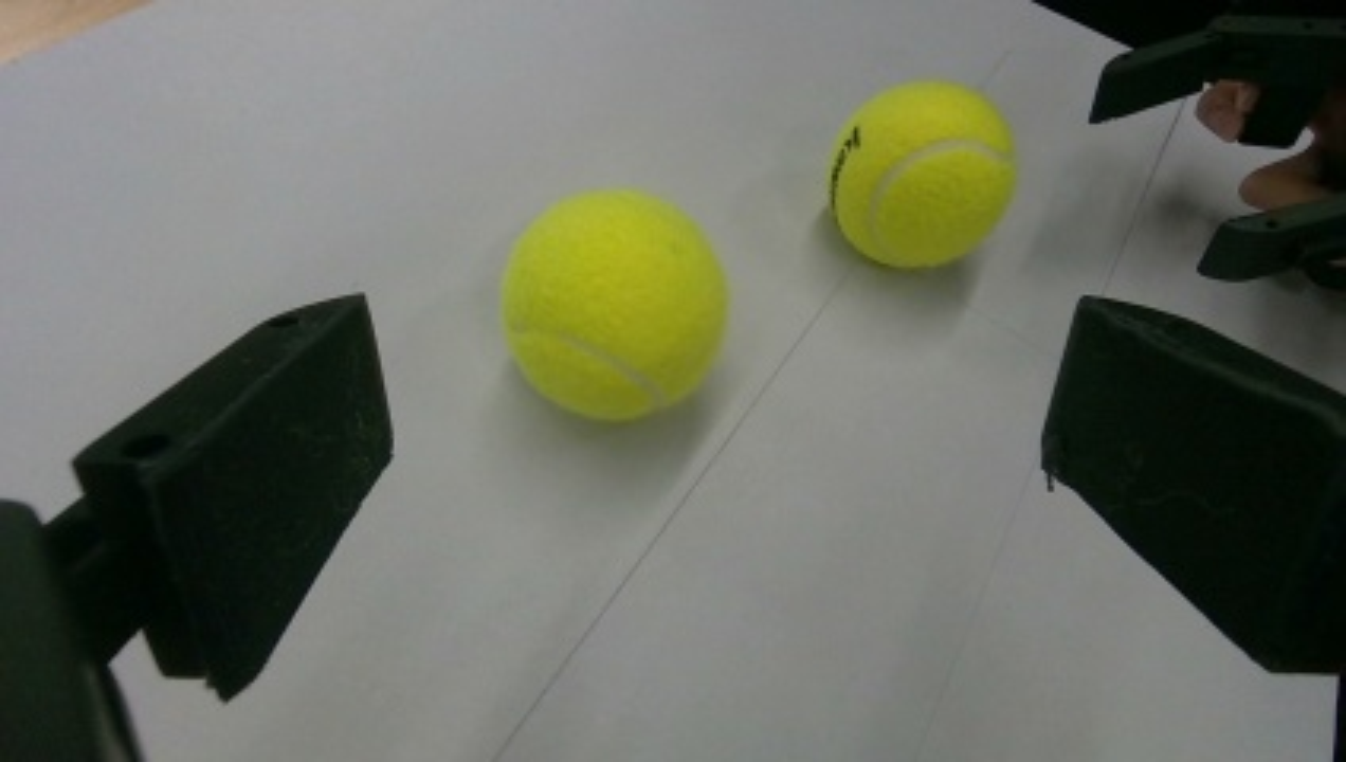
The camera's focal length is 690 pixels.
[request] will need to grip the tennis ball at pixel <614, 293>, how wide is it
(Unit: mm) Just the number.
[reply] 61
